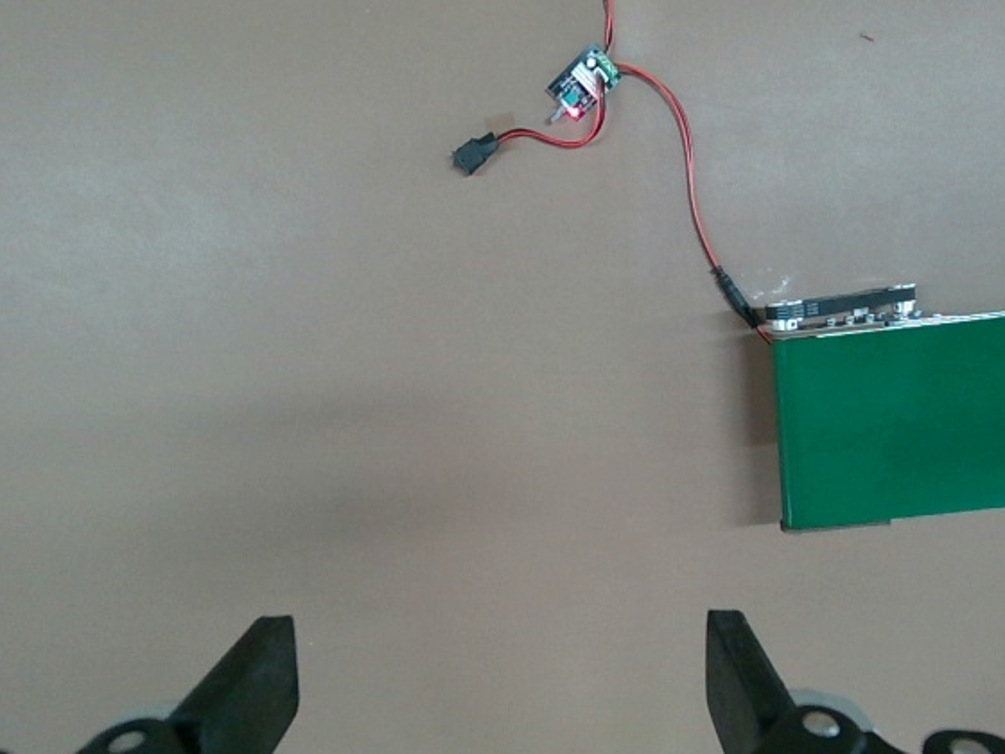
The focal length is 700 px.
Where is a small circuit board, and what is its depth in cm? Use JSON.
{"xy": [593, 76], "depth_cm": 54.0}
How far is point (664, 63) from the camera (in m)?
0.548
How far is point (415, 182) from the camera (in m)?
0.567
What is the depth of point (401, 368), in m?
0.593
